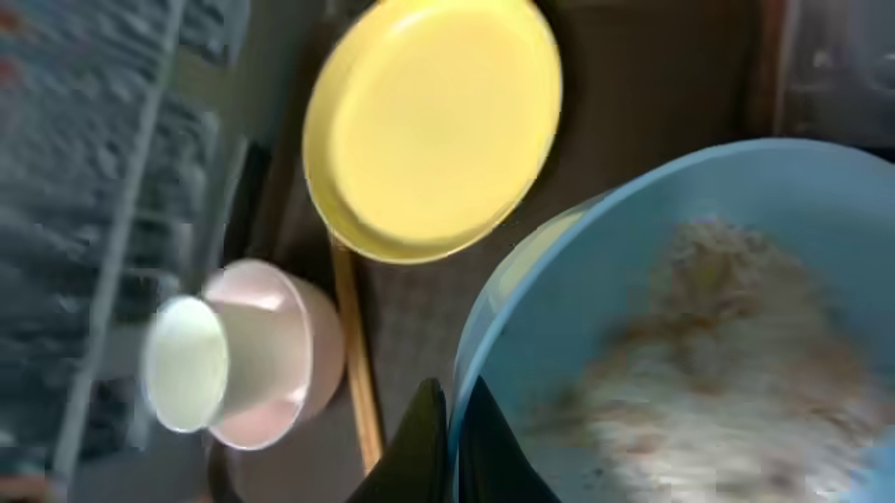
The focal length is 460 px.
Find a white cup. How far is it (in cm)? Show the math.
Pixel: (186, 365)
Edges: (143, 364), (309, 364)
Apparent span = 309 - 143 = 166 px
Actual span ≈ 9.9 cm
Distance from the camera = focal length · actual span / apparent span = 460 · 9.9 / 166 = 27.4 cm
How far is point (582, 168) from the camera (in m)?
0.250
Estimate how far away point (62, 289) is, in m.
0.472
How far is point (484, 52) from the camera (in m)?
0.279
